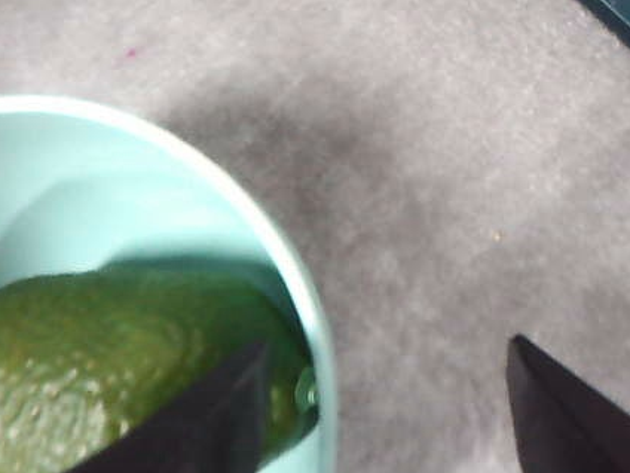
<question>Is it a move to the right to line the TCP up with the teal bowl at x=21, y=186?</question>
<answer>No</answer>
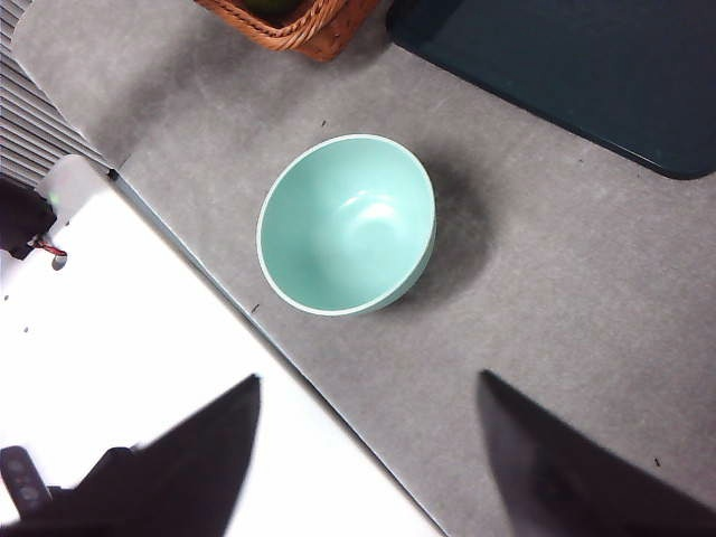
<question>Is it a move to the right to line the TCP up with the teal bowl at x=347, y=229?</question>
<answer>No</answer>
